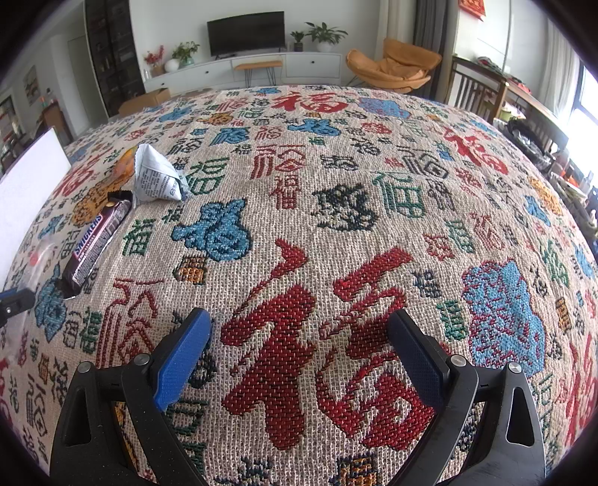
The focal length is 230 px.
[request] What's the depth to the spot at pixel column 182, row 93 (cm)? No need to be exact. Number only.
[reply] 207
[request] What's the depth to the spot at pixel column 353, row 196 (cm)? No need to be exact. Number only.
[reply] 17
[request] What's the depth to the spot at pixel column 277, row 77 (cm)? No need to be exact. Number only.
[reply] 202
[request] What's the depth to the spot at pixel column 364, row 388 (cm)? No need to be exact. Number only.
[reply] 9
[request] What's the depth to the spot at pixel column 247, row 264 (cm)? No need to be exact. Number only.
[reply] 13
